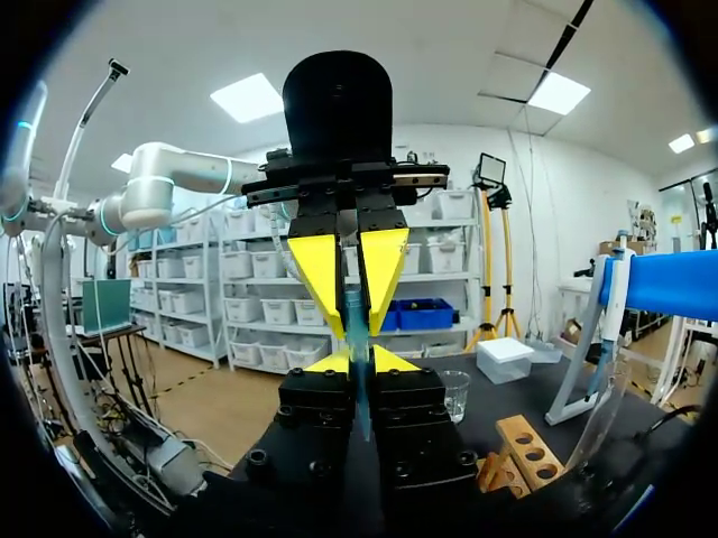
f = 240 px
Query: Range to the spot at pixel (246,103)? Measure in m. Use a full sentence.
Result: The camera sees the spot at pixel (246,103) at a depth of 1.665 meters.
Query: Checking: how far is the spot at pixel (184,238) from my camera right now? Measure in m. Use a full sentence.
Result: From the viewpoint of this photo, the spot at pixel (184,238) is 2.150 meters away.
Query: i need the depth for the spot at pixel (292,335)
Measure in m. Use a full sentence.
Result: From the viewpoint of this photo, the spot at pixel (292,335) is 2.249 meters away.
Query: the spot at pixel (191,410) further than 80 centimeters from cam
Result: yes
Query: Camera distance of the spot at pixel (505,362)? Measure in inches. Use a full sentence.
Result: The spot at pixel (505,362) is at a depth of 16.0 inches.
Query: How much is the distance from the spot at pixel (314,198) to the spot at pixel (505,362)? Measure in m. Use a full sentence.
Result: The distance separating the spot at pixel (314,198) and the spot at pixel (505,362) is roughly 0.499 meters.
